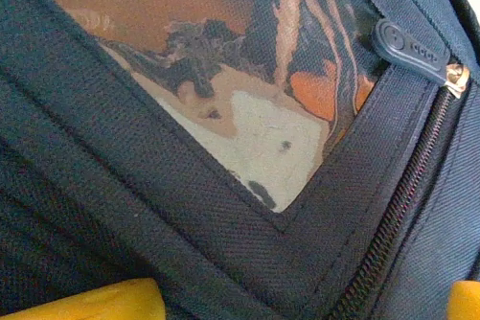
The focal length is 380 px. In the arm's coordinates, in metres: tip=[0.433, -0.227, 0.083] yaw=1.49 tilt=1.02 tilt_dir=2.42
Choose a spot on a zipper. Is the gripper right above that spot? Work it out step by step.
Zipper: pixel (395, 217)
Where the gripper would land: (272, 297)
Error right in the picture ≈ 0.047 m
Error up in the picture ≈ 0.025 m
Picture right, in the arm's axes = (cos(yaw), sin(yaw)) = (cos(1.49), sin(1.49)) = (0.081, 0.997)
Picture up, in the arm's axes = (-sin(yaw), cos(yaw)) = (-0.997, 0.081)
Move = error right * picture right + error up * picture up = 0.047 * (0.081, 0.997) + 0.025 * (-0.997, 0.081) = (-0.021, 0.049) m
Goal = tip + move = (0.433, -0.227) + (-0.021, 0.049) = (0.412, -0.178) m
Length of the move = sqrt((-0.021)^2 + 0.049^2) = 0.053 m
Lined up (within 0.02 m)? 0.053 >= 0.02, so no
